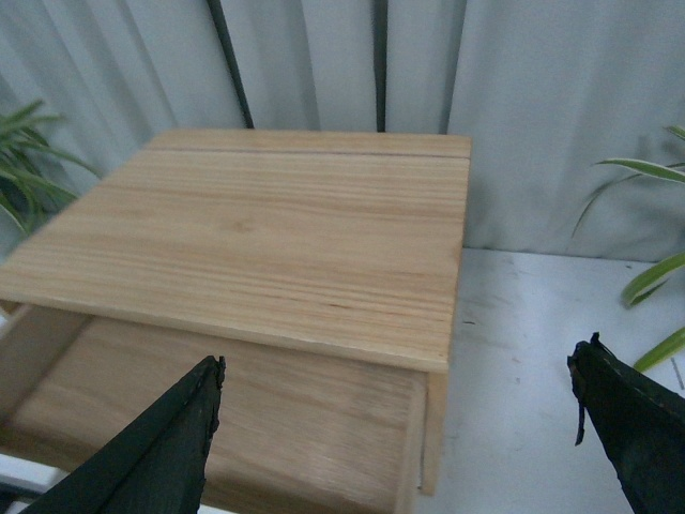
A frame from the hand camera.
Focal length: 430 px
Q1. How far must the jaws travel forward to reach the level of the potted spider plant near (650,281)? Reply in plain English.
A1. The potted spider plant near (650,281) is 26.6cm ahead.

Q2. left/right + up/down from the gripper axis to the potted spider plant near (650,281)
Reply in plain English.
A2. It's 28.5cm right and 14.8cm down in the gripper's frame.

